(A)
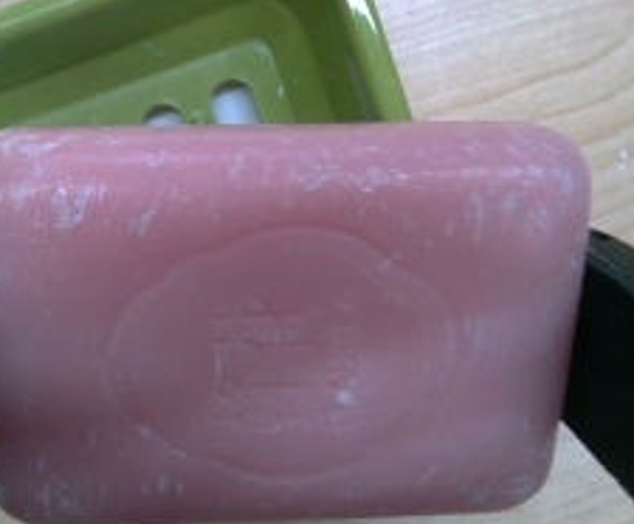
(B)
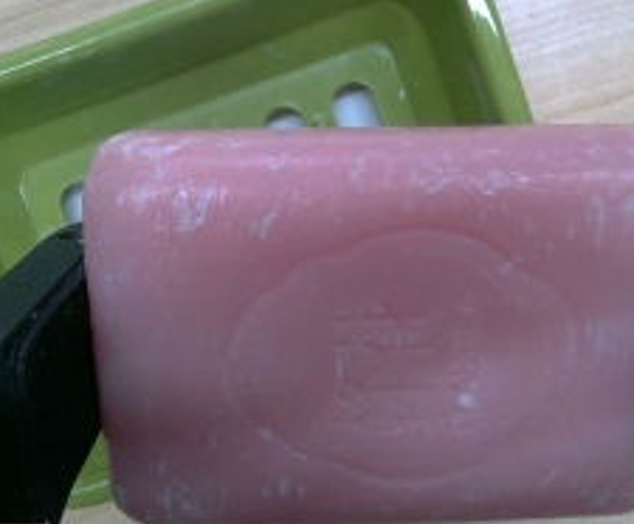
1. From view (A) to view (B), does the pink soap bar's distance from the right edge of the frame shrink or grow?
shrink
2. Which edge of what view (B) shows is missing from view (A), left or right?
left
